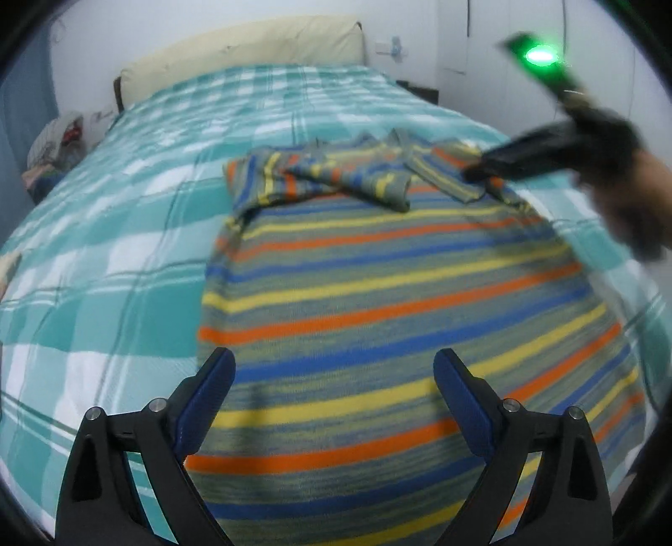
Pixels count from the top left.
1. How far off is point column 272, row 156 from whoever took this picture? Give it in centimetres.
30.9 cm
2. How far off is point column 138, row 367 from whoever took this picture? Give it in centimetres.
14.1 cm
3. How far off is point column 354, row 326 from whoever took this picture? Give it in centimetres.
15.6 cm
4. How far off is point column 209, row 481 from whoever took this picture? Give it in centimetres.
9.1 cm
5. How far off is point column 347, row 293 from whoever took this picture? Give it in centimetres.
17.4 cm
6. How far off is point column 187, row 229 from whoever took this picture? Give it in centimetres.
25.3 cm
